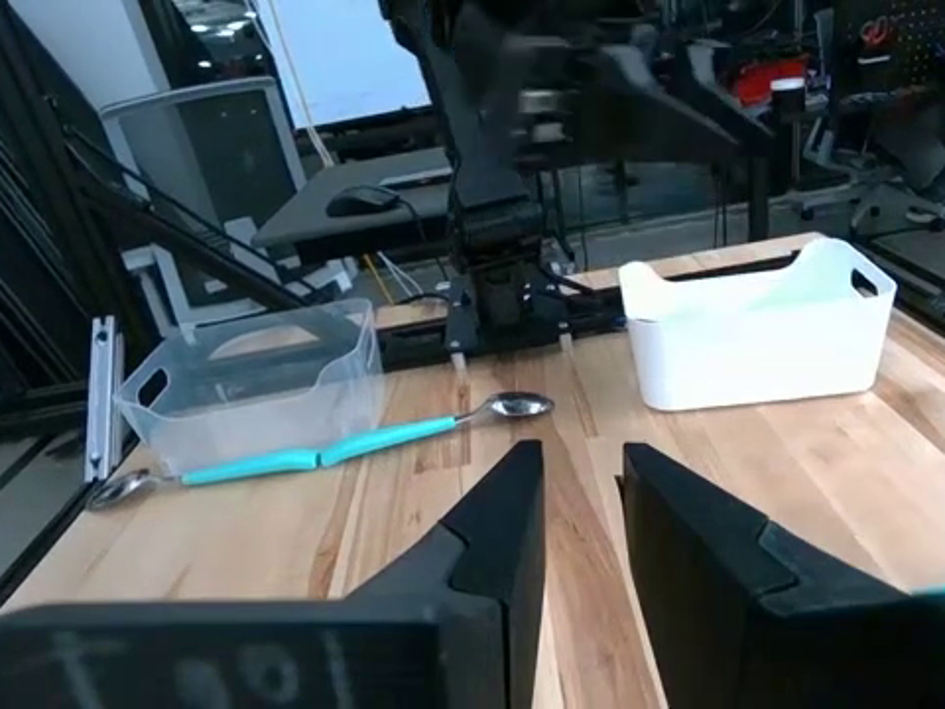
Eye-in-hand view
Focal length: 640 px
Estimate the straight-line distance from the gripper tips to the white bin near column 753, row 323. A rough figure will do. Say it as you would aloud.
thirty-eight centimetres
